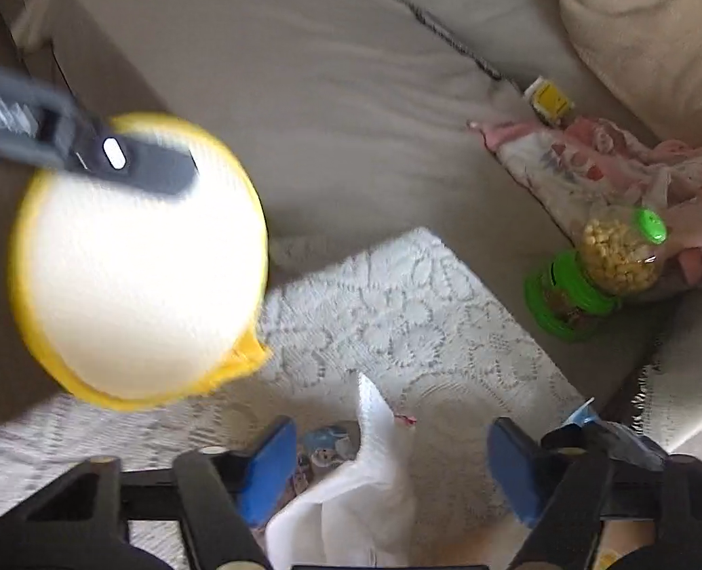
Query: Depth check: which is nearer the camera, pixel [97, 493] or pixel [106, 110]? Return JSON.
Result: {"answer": "pixel [97, 493]"}
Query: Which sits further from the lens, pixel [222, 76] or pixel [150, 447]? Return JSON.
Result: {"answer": "pixel [222, 76]"}
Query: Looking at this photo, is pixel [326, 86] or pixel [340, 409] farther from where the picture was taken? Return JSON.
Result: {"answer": "pixel [326, 86]"}
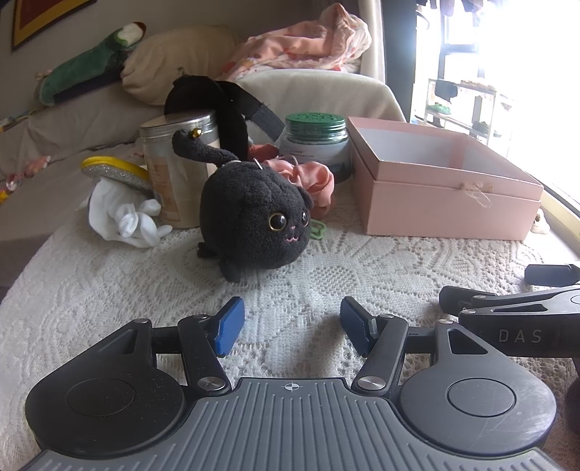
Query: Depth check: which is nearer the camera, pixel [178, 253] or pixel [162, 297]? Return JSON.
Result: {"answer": "pixel [162, 297]"}
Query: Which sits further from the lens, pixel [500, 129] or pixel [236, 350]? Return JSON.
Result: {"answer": "pixel [500, 129]"}
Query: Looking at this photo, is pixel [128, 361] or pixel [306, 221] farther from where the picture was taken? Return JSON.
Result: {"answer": "pixel [306, 221]"}
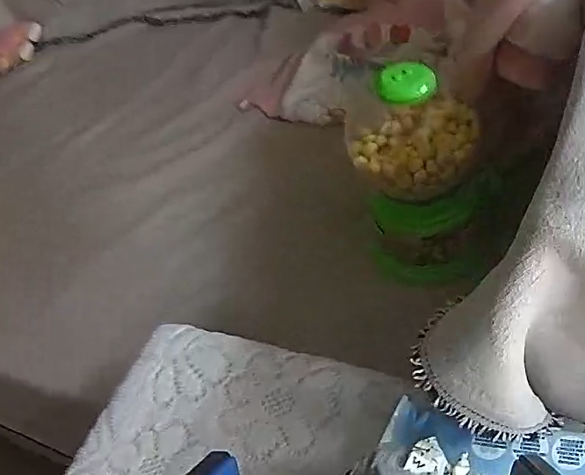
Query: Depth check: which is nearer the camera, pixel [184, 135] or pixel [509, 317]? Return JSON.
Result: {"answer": "pixel [509, 317]"}
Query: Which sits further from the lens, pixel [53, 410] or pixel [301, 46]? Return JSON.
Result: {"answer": "pixel [301, 46]"}
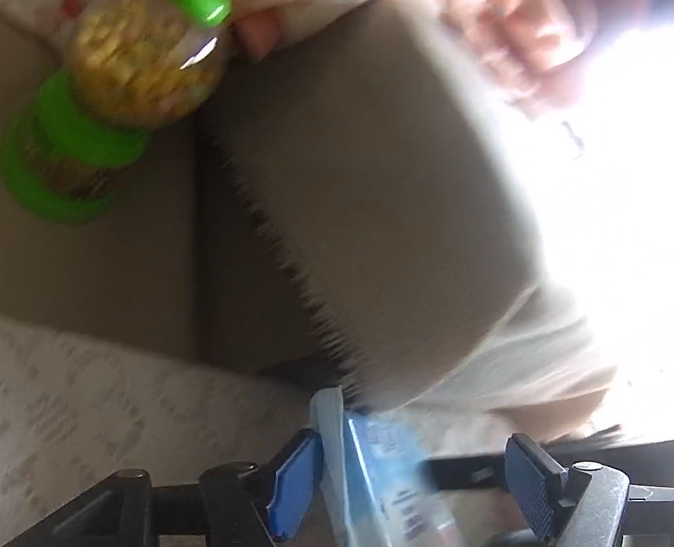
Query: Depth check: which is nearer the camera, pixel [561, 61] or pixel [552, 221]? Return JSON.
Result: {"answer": "pixel [552, 221]"}
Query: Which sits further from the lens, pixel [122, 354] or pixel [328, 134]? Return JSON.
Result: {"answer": "pixel [328, 134]"}
